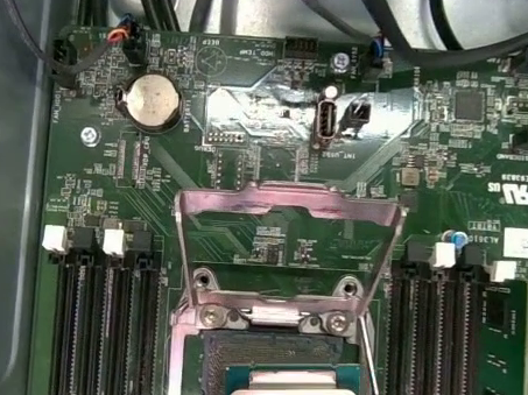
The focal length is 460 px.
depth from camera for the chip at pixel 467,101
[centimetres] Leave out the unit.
18.2

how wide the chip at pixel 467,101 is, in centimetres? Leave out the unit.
1.2

